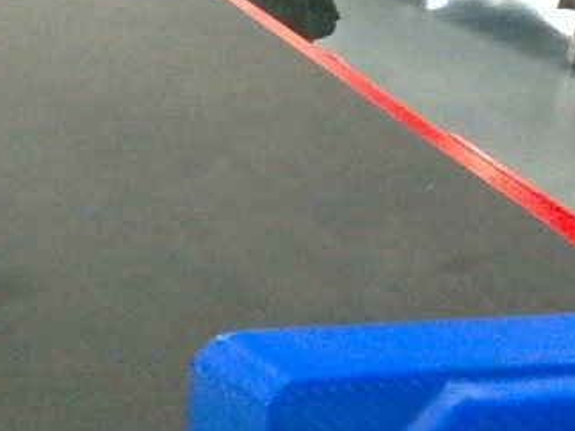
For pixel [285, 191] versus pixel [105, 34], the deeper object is pixel [105, 34].
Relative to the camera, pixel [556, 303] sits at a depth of 49.1cm.
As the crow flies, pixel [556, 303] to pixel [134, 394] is 28.9cm.
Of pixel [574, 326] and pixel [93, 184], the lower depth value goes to pixel [574, 326].
